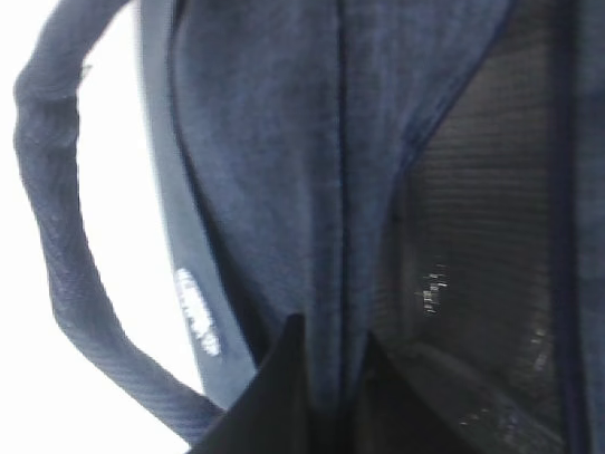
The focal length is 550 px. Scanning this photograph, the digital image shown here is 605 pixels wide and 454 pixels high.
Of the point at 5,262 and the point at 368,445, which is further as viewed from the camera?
the point at 5,262

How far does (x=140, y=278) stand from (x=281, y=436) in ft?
0.774

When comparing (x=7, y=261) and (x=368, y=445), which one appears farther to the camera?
(x=7, y=261)

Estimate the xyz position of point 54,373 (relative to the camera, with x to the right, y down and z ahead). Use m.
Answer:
(-0.130, 0.077, 0.297)

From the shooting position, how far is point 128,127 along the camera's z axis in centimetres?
28.2

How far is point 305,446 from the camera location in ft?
0.237

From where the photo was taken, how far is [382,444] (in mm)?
73

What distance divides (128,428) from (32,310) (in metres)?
0.082

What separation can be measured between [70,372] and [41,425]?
1.29 inches

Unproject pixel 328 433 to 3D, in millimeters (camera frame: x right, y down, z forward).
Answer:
(4, 33, 89)

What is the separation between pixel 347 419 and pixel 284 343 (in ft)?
0.084

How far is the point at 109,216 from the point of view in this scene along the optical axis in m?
0.288

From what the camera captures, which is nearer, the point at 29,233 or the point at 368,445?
the point at 368,445

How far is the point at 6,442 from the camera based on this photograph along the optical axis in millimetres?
300

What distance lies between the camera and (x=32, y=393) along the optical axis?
11.70 inches

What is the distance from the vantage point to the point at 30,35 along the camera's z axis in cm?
26.9

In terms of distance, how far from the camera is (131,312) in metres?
0.299

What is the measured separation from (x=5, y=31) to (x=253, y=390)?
0.833 feet

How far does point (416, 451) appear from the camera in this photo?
71mm

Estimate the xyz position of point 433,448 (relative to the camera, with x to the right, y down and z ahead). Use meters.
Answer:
(0.017, 0.029, 0.072)
